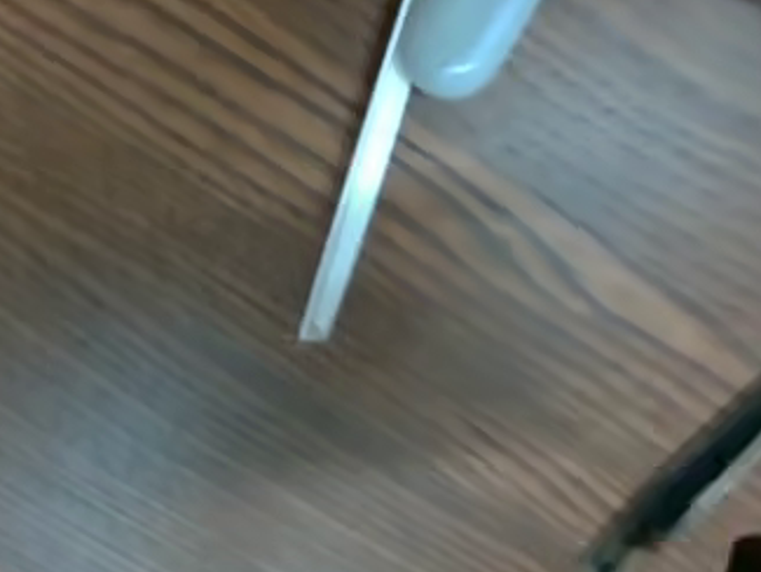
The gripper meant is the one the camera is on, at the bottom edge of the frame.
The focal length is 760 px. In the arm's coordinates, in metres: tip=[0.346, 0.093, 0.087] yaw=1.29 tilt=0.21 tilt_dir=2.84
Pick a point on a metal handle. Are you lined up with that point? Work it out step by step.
Metal handle: pixel (354, 219)
Where the gripper would land: (351, 332)
Gap right in the image ≈ 0.000 m
Gap up in the image ≈ 0.028 m
Image right, in the arm's axes = (cos(yaw), sin(yaw)) = (cos(1.29), sin(1.29)) = (0.277, 0.961)
Image up, in the arm's axes = (-sin(yaw), cos(yaw)) = (-0.961, 0.277)
Move = gap right × image right + gap up × image up = 0.000 × (0.277, 0.961) + 0.028 × (-0.961, 0.277) = (-0.027, 0.008) m
New position = tip + move = (0.346, 0.093) + (-0.027, 0.008) = (0.319, 0.101) m
Length of the move = √((-0.027)² + 0.008²) = 0.028 m
Lined up (within 0.02 m)? 0.028 ≥ 0.02, so no
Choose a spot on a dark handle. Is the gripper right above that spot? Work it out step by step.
Dark handle: pixel (729, 451)
Where the gripper would land: (351, 332)
Gap right in the image ≈ 0.098 m
Gap up in the image ≈ -0.031 m
Image right, in the arm's axes = (cos(yaw), sin(yaw)) = (cos(1.29), sin(1.29)) = (0.277, 0.961)
Image up, in the arm's axes = (-sin(yaw), cos(yaw)) = (-0.961, 0.277)
Move = gap right × image right + gap up × image up = 0.098 × (0.277, 0.961) + (-0.031) × (-0.961, 0.277) = (0.057, 0.086) m
New position = tip + move = (0.346, 0.093) + (0.057, 0.086) = (0.403, 0.179) m
Length of the move = √(0.057² + 0.086²) = 0.103 m
Lined up (within 0.02 m)? 0.103 ≥ 0.02, so no
